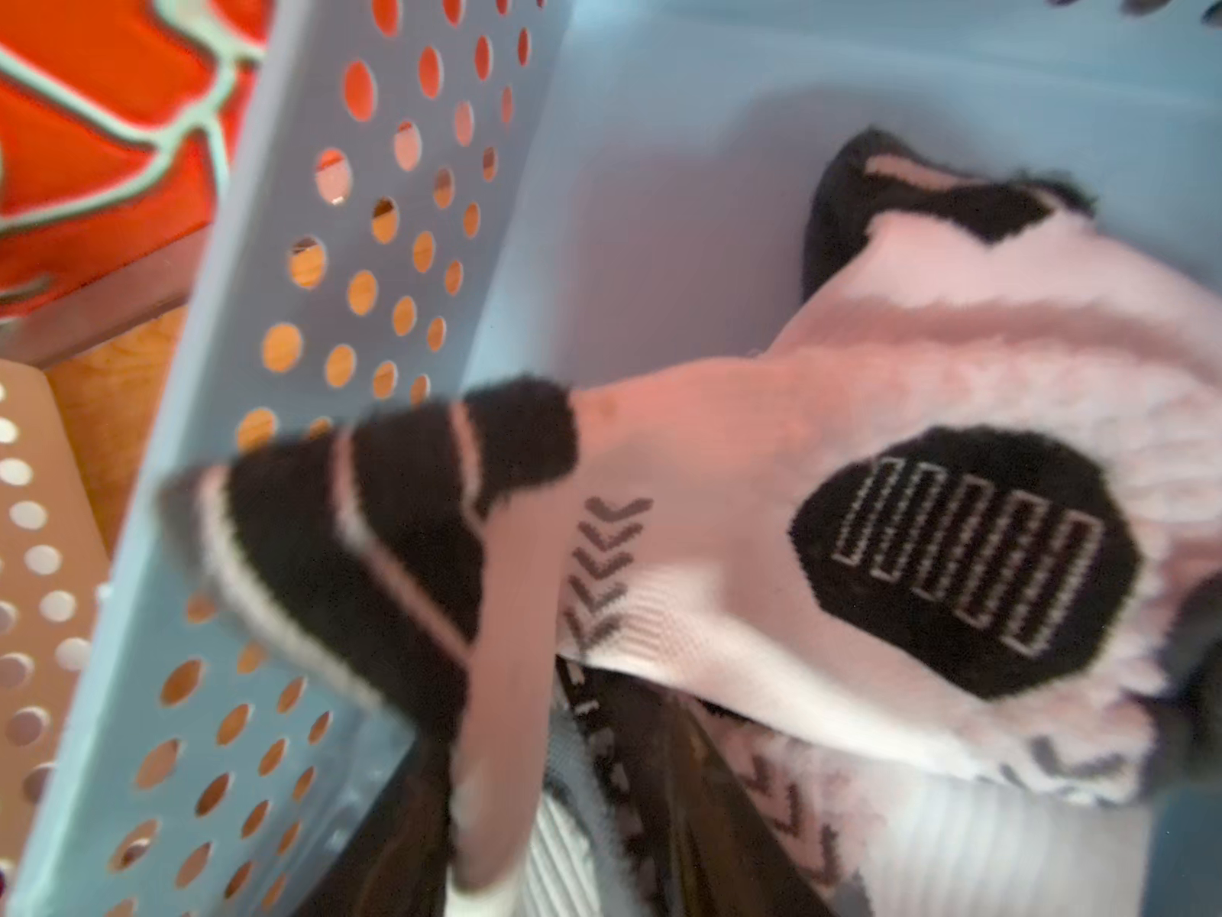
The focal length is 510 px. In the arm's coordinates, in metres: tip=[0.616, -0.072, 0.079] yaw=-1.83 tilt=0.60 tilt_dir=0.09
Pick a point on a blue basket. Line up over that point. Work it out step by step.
Blue basket: at (698, 109)
Going straight down, the gripper lands at: (566, 739)
Offset right in the picture ≈ 0.027 m
Offset up in the picture ≈ 0.142 m
Picture right, in the arm's axes = (cos(yaw), sin(yaw)) = (cos(-1.83), sin(-1.83)) = (-0.256, -0.967)
Picture up, in the arm's axes = (-sin(yaw), cos(yaw)) = (0.967, -0.256)
Move = offset right × picture right + offset up × picture up = 0.027 × (-0.256, -0.967) + 0.142 × (0.967, -0.256) = (0.130, -0.062) m
Target = tip + move = (0.616, -0.072) + (0.130, -0.062) = (0.746, -0.134) m
Distance to move = √(0.130² + (-0.062)²) = 0.144 m
Lined up before the move (within 0.02 m)? 0.144 ≥ 0.02, so no
